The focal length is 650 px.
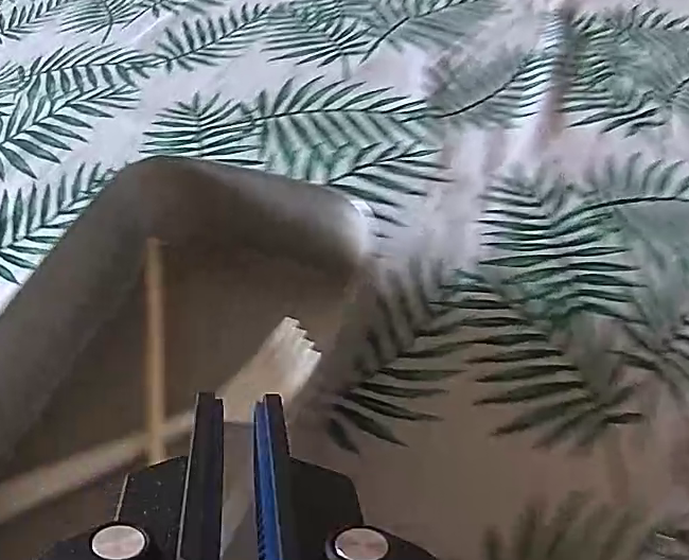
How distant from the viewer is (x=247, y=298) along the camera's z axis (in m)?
0.29

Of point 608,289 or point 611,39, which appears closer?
point 608,289

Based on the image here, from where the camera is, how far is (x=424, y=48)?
43.4 centimetres

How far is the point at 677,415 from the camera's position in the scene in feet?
0.82

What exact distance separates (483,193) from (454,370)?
11.0 centimetres

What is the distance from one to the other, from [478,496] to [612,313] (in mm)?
111

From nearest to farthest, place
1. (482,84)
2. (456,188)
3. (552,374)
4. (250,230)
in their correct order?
(552,374)
(250,230)
(456,188)
(482,84)

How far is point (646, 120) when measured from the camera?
0.38 metres

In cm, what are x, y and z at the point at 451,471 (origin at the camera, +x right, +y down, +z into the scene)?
(4.2, 7.3, 24.3)

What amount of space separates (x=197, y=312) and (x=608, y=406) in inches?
7.30

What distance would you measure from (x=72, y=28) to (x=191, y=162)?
1.020ft

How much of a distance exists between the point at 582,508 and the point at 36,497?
212 millimetres

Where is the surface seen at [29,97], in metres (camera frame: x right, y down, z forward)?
(-0.224, -0.132, 0.417)

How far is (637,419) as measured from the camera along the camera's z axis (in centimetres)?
25.2

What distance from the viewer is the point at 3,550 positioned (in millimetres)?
216

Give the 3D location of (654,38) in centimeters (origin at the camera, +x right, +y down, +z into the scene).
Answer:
(24.9, -18.2, 44.7)

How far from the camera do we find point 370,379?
270 millimetres

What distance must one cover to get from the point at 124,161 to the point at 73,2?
0.27 m

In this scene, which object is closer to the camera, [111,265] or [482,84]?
[111,265]

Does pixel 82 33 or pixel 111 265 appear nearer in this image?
pixel 111 265

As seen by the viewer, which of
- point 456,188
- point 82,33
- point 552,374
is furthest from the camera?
point 82,33

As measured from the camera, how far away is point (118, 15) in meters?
0.50

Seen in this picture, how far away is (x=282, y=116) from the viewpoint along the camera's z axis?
390 mm
